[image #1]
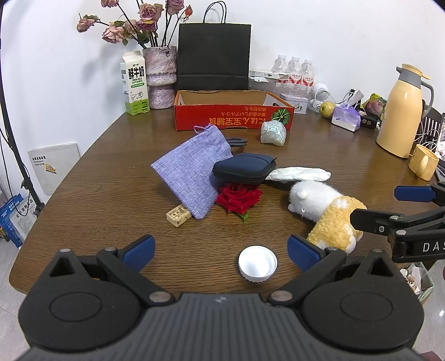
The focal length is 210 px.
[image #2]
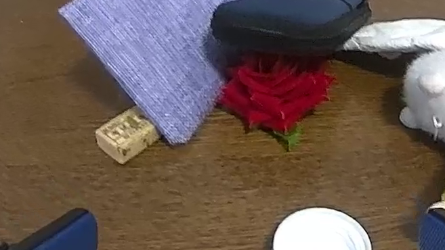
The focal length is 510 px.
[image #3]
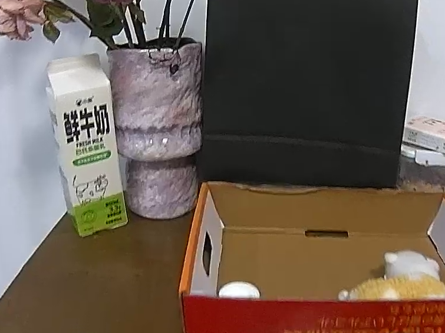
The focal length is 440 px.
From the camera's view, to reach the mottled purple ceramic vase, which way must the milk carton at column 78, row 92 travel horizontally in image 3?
right

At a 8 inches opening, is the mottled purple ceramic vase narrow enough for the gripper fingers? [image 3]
yes

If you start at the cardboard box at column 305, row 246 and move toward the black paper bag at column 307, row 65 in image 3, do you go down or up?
up

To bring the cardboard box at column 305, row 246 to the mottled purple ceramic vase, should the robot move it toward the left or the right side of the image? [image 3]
left

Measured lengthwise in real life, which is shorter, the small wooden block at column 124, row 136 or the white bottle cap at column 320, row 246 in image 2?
the small wooden block

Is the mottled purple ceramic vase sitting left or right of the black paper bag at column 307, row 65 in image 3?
left

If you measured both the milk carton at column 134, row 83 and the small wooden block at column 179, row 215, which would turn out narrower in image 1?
the small wooden block

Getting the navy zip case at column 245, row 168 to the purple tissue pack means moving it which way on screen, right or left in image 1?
right

